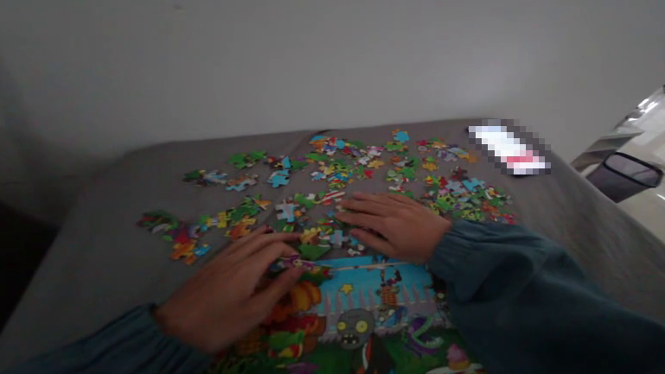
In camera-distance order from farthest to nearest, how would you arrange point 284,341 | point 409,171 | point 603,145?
point 603,145 → point 409,171 → point 284,341

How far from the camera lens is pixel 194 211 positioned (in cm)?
37.9

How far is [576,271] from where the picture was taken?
27.3 centimetres

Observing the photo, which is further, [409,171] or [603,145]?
[603,145]

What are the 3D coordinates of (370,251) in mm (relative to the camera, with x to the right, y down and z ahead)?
(47, 98, 337)

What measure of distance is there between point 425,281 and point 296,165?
0.261 m

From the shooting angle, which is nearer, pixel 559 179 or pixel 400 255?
pixel 400 255

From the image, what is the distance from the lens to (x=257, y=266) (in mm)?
273

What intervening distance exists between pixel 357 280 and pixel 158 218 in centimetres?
24.1

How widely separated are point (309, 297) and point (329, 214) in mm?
118

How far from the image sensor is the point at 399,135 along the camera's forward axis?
470 millimetres

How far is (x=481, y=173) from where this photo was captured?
16.12 inches

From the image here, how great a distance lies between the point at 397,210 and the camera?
0.322 m

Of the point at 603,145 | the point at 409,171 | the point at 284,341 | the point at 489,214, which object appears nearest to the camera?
the point at 284,341

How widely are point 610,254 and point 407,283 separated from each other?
27.0 centimetres

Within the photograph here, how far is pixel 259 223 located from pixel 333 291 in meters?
0.131

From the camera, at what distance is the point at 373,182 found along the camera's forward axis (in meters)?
0.407

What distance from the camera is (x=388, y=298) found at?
0.303m

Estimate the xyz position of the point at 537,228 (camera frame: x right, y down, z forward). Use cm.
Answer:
(27.7, 7.8, 34.5)

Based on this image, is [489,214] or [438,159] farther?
[438,159]

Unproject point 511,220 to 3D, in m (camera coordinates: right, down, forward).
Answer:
(0.247, 0.064, 0.356)

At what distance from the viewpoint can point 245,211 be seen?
1.232 feet

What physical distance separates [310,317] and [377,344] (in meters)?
0.068
